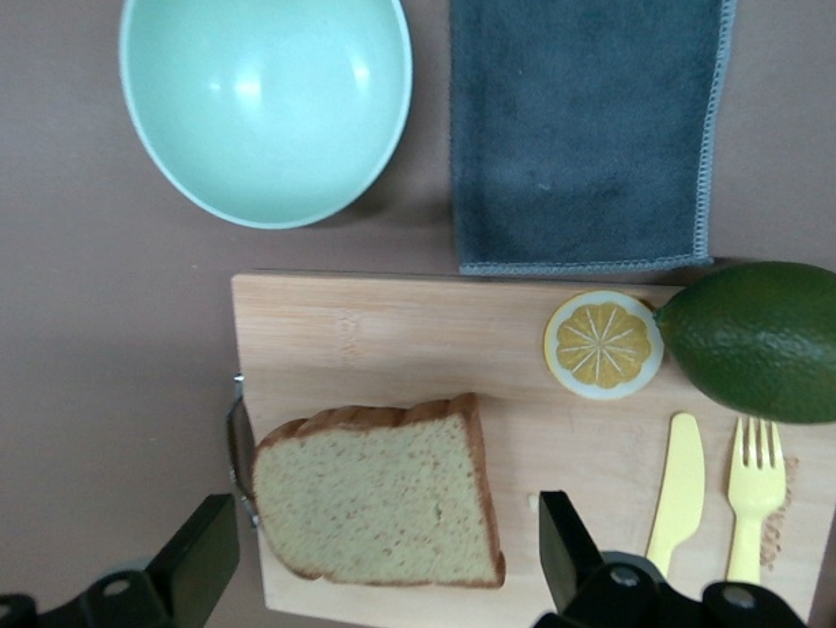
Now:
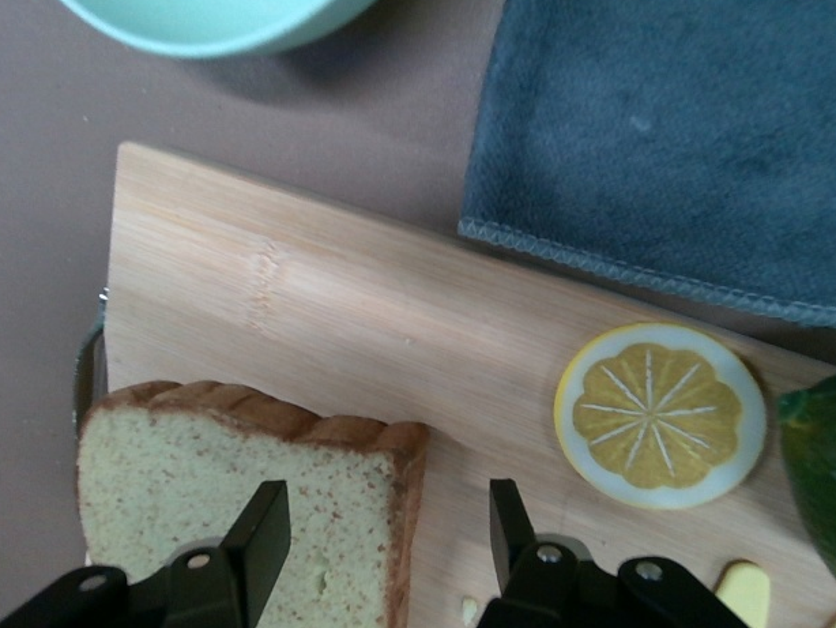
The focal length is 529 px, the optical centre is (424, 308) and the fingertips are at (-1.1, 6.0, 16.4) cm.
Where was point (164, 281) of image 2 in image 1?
[280, 355]
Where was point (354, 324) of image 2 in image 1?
[413, 345]
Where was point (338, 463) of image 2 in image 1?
[429, 430]
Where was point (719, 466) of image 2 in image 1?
[646, 361]
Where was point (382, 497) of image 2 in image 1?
[461, 442]
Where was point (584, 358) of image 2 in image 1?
[553, 324]
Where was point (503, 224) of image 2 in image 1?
[485, 261]
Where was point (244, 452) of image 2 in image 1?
[368, 444]
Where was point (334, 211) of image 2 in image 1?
[383, 281]
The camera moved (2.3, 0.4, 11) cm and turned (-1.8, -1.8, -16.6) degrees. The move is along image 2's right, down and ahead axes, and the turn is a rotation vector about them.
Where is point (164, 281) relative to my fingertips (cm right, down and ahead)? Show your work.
Match in image 1: (280, 355)
Lens distortion: small
Corrected for the turn = (280, 355) rotated by (1.8, 1.8, 16.6) degrees = (293, 298)
Shift in x = 293 - 164 = 129 px
Pixels from centre = 293 - 424 = -131 px
Depth = (focal length × move right - pixels from centre × move ahead) / shift = (529 × 2.3 - (-131) × 11) / 129 = (1216.7 - (-1441)) / 129 = 2657.7 / 129 = 20.6 cm
Right of the camera = (x - centre x) × depth / focal length = (164 - 424) × 20.6 / 529 = -10.1 cm
Down from the camera = (y - centre y) × depth / focal length = (281 - 308) × 20.6 / 529 = -1.1 cm
From the fingertips = (right, down, depth) - fingertips = (-10.1, -1.1, 20.6) - (-1.1, 6.0, 16.4) = (-9.0, -7.1, 4.2) cm
Between the fingers? no
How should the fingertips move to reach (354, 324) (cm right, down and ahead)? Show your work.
Match in image 1: (413, 345)
Lens distortion: small
Corrected for the turn = (413, 345) rotated by (1.8, 1.8, 16.6) degrees = (422, 326)
Shift in x = 422 - 354 = 68 px
Pixels from centre = 422 - 424 = -2 px
Depth = (focal length × move right - pixels from centre × move ahead) / shift = (529 × 2.3 - (-2) × 11) / 68 = (1216.7 - (-22)) / 68 = 1238.7 / 68 = 18.2 cm
Right of the camera = (x - centre x) × depth / focal length = (354 - 424) × 18.2 / 529 = -2.4 cm
Down from the camera = (y - centre y) × depth / focal length = (324 - 308) × 18.2 / 529 = 0.6 cm
From the fingertips = (right, down, depth) - fingertips = (-2.4, 0.6, 18.2) - (-1.1, 6.0, 16.4) = (-1.3, -5.4, 1.8) cm
Between the fingers? no
